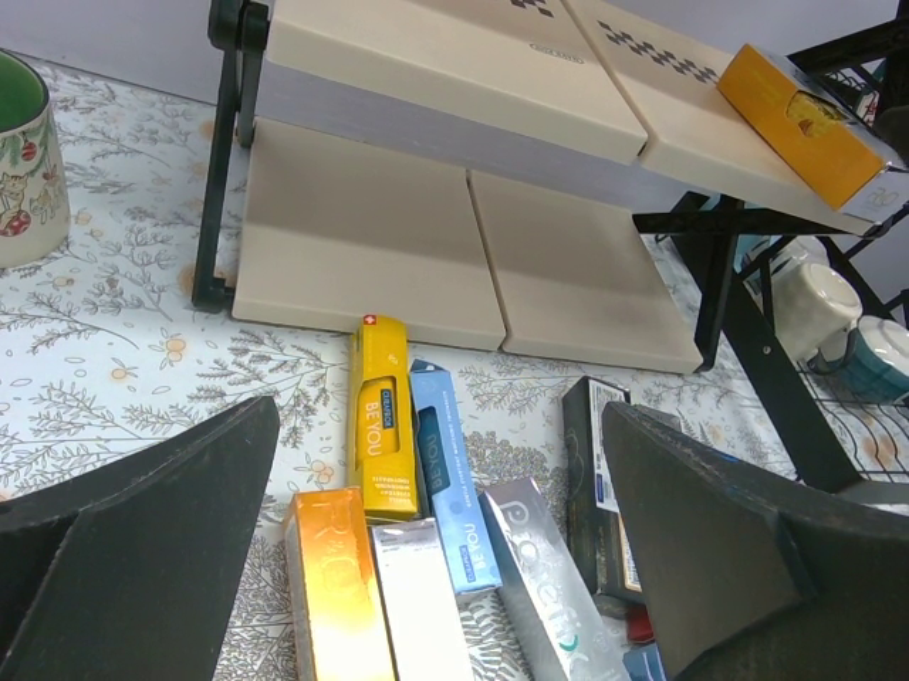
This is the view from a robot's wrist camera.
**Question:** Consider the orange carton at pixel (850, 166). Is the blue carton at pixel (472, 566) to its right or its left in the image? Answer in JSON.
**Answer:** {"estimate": "left"}

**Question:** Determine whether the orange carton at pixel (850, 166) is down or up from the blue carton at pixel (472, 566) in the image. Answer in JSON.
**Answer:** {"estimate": "up"}

